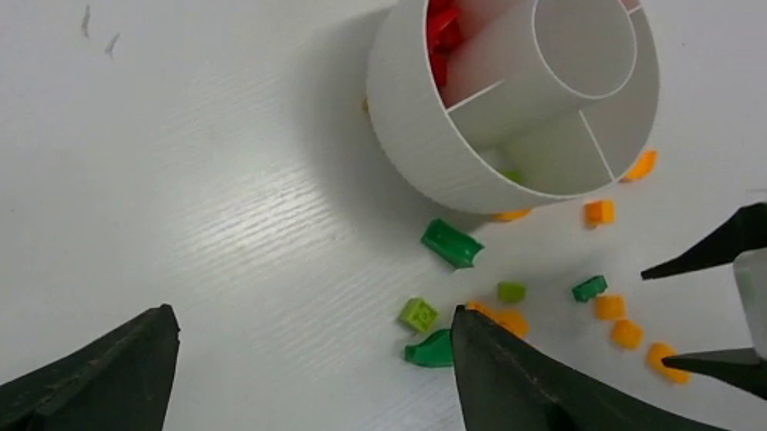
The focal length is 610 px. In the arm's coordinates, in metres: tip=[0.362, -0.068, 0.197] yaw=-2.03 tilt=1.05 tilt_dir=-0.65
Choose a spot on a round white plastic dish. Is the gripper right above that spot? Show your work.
Round white plastic dish: at (550, 93)
Spot straight below the gripper: (216, 332)
Error right in the picture ≈ 0.140 m
Error up in the picture ≈ 0.109 m
Picture right, in the arm's axes = (cos(yaw), sin(yaw)) = (cos(-2.03), sin(-2.03)) = (-0.443, -0.896)
Picture up, in the arm's axes = (-sin(yaw), cos(yaw)) = (0.896, -0.443)
Move = error right · picture right + error up · picture up = 0.140 · (-0.443, -0.896) + 0.109 · (0.896, -0.443) = (0.036, -0.174) m
Target = tip + move = (0.362, -0.068) + (0.036, -0.174) = (0.398, -0.242) m
Length of the move = √(0.036² + (-0.174)²) = 0.178 m
Lined up (within 0.02 m)? 0.178 ≥ 0.02, so no
